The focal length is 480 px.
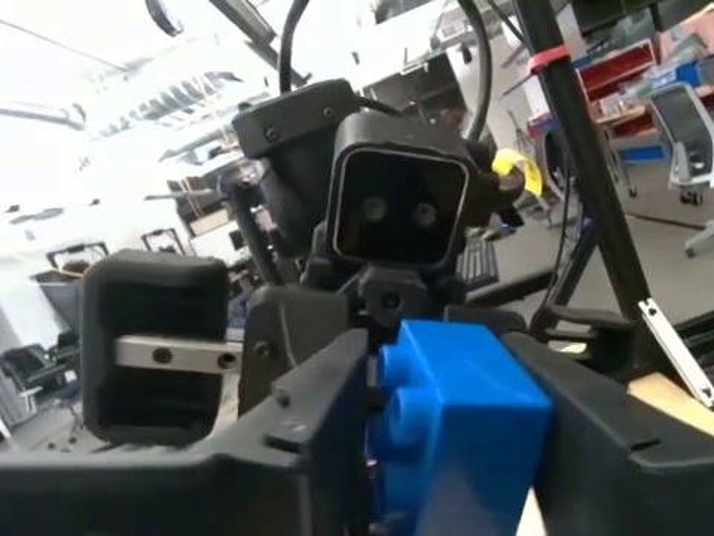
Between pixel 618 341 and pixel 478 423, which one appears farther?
pixel 618 341

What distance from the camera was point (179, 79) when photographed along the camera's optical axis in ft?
14.84

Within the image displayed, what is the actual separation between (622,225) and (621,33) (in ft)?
17.59

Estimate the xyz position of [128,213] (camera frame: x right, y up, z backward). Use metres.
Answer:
(-2.313, 0.553, -5.110)

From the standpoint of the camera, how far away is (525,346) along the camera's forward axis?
0.317 ft

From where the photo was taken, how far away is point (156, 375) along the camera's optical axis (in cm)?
17.1

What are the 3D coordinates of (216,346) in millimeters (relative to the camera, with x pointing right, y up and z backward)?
(-48, -27, -171)

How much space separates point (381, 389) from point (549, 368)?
0.109 feet

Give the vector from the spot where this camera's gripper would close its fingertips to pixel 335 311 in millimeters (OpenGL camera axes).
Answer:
(-26, 6, -49)

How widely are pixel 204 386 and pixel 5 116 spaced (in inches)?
196.42

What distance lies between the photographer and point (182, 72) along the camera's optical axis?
14.800 ft

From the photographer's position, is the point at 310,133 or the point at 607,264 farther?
the point at 607,264

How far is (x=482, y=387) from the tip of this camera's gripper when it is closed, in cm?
2.5

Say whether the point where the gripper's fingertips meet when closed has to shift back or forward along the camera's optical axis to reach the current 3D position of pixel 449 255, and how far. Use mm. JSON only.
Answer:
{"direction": "forward", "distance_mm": 80}

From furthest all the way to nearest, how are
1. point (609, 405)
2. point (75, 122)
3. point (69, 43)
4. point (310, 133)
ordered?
point (75, 122)
point (69, 43)
point (310, 133)
point (609, 405)

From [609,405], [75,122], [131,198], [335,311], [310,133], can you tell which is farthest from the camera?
[131,198]

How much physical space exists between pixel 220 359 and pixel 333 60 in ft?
16.58

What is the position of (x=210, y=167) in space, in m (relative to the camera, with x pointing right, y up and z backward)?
(-1.552, 1.074, -5.310)

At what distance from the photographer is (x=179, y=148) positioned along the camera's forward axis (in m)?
5.12

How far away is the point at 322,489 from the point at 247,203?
129.8 centimetres

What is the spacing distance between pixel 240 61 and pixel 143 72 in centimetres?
84.5

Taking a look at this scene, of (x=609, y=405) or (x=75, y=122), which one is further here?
(x=75, y=122)

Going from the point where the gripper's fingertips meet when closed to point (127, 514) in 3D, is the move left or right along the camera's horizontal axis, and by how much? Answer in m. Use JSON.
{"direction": "left", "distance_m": 0.036}

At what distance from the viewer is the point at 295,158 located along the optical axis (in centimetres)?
23.3

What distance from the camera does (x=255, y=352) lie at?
0.15 meters

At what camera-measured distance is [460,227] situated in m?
0.18

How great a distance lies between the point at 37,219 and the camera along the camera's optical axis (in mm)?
4842
